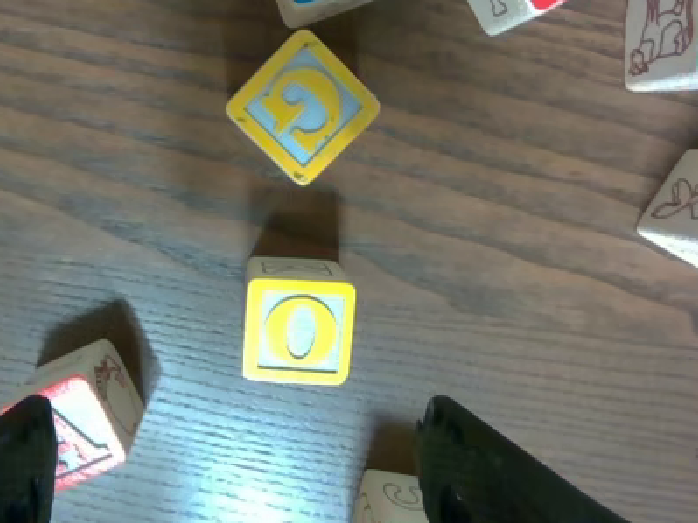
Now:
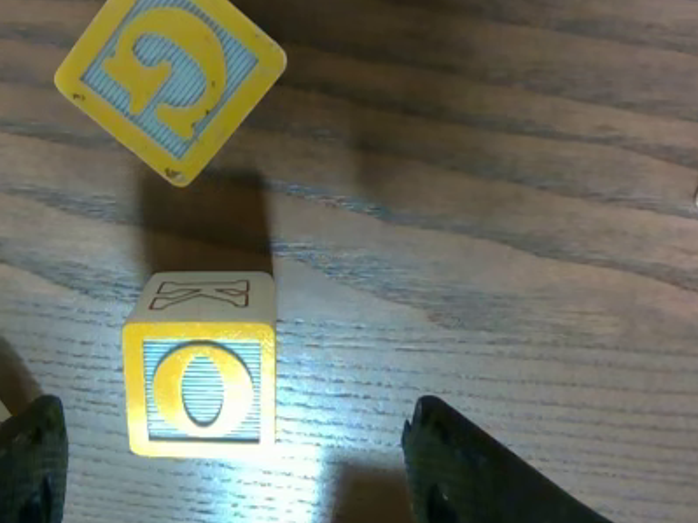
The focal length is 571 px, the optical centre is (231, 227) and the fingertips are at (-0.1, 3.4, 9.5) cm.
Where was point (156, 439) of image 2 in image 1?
[263, 367]
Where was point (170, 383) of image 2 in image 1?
[278, 325]
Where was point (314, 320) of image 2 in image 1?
[365, 301]
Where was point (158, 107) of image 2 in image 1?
[293, 131]
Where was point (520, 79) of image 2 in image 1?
[520, 135]
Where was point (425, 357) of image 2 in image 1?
[445, 333]
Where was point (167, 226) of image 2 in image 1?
[265, 223]
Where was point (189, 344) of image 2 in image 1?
[295, 297]
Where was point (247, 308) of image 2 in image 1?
[333, 276]
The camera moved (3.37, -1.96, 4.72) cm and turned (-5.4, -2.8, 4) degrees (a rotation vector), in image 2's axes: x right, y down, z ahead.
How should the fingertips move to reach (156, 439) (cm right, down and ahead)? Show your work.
In image 1: (263, 367)
Lens distortion: small
Without the rotation = (263, 367) rotated by (5.4, 2.8, -4) degrees = (298, 308)
Shift in x = 298 - 156 = 142 px
Pixels from centre = 298 - 231 = 67 px
Depth = (focal length · move right - pixels from centre · move ahead) / shift = (571 · 3.37 - 67 · 4.72) / 142 = (1924.27 - 316.24) / 142 = 1608.03 / 142 = 11.3 cm
Right of the camera = (x - centre x) · depth / focal length = (156 - 231) · 11.3 / 571 = -1.5 cm
Down from the camera = (y - centre y) · depth / focal length = (439 - 227) · 11.3 / 571 = 4.2 cm
Offset = (right, down, depth) - fingertips = (-1.5, 4.2, 11.3) - (-0.1, 3.4, 9.5) = (-1.4, 0.8, 1.8) cm
Would the fingertips close on that exact spot? maybe
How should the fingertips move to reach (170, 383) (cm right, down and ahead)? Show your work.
In image 1: (278, 325)
Lens distortion: small
Without the rotation = (278, 325) rotated by (5.4, 2.8, -4) degrees = (310, 266)
Shift in x = 310 - 170 = 140 px
Pixels from centre = 310 - 231 = 79 px
Depth = (focal length · move right - pixels from centre · move ahead) / shift = (571 · 3.37 - 79 · 4.72) / 140 = (1924.27 - 372.88) / 140 = 1551.39 / 140 = 11.1 cm
Right of the camera = (x - centre x) · depth / focal length = (170 - 231) · 11.1 / 571 = -1.2 cm
Down from the camera = (y - centre y) · depth / focal length = (383 - 227) · 11.1 / 571 = 3.0 cm
Offset = (right, down, depth) - fingertips = (-1.2, 3.0, 11.1) - (-0.1, 3.4, 9.5) = (-1.1, -0.4, 1.6) cm
Would the fingertips close on that exact spot? no
